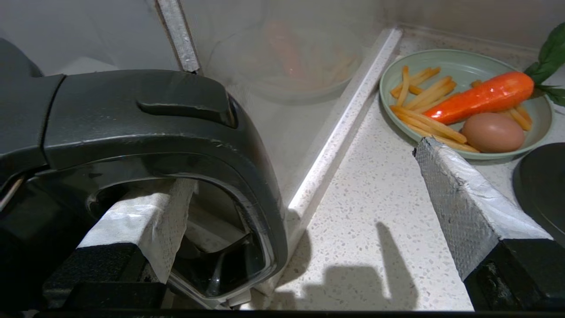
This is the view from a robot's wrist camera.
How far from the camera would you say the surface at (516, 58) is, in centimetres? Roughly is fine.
approx. 38 centimetres
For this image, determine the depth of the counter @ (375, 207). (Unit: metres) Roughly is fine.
approx. 0.30 metres
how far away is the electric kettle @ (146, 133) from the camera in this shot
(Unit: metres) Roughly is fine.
approx. 0.07 metres
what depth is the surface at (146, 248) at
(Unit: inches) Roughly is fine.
approx. 3 inches
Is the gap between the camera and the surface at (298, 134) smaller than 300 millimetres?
yes
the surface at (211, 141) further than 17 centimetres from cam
no
